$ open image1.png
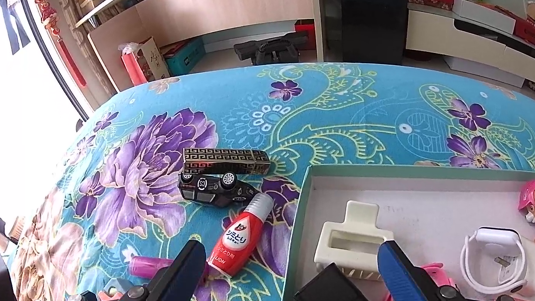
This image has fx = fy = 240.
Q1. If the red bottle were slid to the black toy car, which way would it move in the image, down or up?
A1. up

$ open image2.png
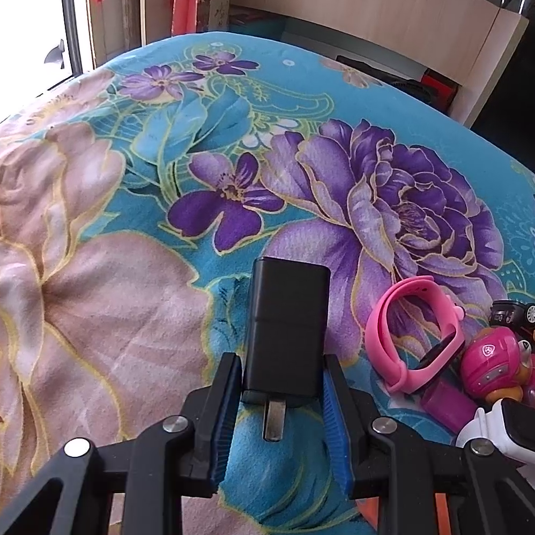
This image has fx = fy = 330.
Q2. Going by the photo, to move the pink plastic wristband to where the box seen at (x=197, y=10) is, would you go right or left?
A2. left

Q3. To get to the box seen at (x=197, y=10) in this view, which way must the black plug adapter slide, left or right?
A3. left

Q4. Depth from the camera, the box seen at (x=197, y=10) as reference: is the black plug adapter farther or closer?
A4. closer

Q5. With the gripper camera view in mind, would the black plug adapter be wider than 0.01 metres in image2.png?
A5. Yes

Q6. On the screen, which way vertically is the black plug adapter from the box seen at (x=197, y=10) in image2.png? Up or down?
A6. down

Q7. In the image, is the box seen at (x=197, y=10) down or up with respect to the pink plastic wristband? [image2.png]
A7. up

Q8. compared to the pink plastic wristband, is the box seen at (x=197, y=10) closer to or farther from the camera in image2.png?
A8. farther

